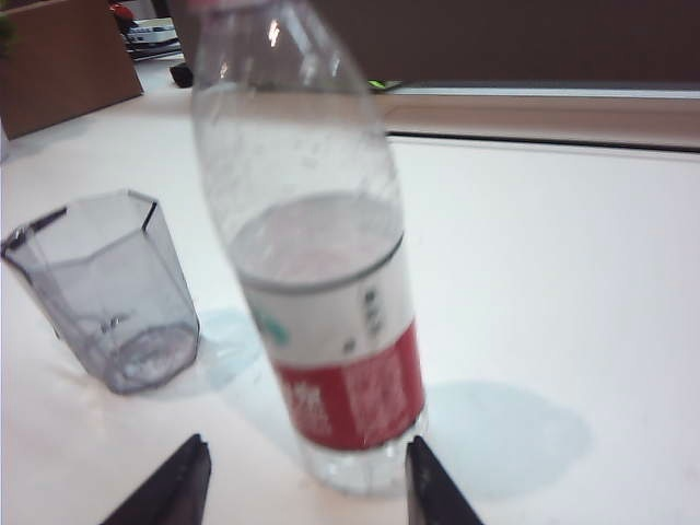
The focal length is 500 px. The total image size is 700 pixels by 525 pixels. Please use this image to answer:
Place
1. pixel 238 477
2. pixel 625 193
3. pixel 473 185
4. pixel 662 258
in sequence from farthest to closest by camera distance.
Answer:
pixel 473 185, pixel 625 193, pixel 662 258, pixel 238 477

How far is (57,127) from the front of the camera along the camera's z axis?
2.877 ft

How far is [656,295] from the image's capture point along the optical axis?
0.311 metres

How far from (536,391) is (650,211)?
0.209 metres

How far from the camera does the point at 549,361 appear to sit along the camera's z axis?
0.281 meters

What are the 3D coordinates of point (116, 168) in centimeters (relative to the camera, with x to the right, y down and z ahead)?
(-31.6, -12.1, 65.9)

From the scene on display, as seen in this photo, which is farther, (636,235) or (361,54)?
(361,54)

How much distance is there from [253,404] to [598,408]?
0.610ft

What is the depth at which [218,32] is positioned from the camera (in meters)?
0.150

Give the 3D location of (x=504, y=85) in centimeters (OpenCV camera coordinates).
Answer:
(19.6, -23.1, 66.0)

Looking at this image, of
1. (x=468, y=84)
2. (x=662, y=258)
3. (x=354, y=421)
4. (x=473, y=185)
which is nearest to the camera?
(x=354, y=421)

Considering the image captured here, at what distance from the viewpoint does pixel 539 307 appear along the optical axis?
1.046 ft

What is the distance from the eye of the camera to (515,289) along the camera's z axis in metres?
0.337

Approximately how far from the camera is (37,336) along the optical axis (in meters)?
0.378

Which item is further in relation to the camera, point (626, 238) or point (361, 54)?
point (361, 54)

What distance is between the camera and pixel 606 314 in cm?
30.4

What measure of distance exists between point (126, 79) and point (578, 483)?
0.997 m

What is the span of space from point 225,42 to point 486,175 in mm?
371

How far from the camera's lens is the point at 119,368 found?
28.6 centimetres

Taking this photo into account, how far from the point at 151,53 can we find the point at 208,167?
1314 mm

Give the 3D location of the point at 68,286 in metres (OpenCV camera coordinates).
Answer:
(-0.143, 0.012, 0.249)

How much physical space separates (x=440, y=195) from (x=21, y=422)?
1.186ft

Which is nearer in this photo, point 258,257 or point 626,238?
point 258,257
